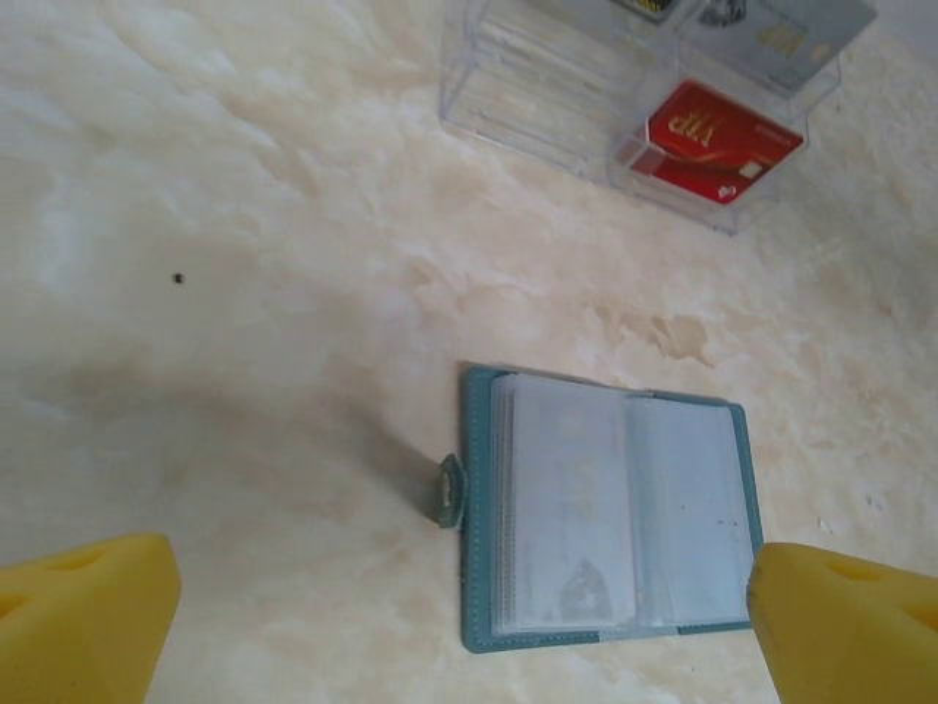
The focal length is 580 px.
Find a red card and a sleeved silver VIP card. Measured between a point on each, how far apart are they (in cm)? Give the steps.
Red card: at (718, 145), depth ≈ 30.0 cm
Sleeved silver VIP card: at (783, 40), depth ≈ 28.6 cm
Gap in the image plane ≈ 5.6 cm
Depth gap = 30.0 - 28.6 = 1.4 cm
Distance = √(gap in the image plane² + depth gap²) = √(5.6² + 1.4²) = 5.8 cm
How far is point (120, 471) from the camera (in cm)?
16.9
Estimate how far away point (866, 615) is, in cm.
6.9
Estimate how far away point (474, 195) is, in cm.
26.2
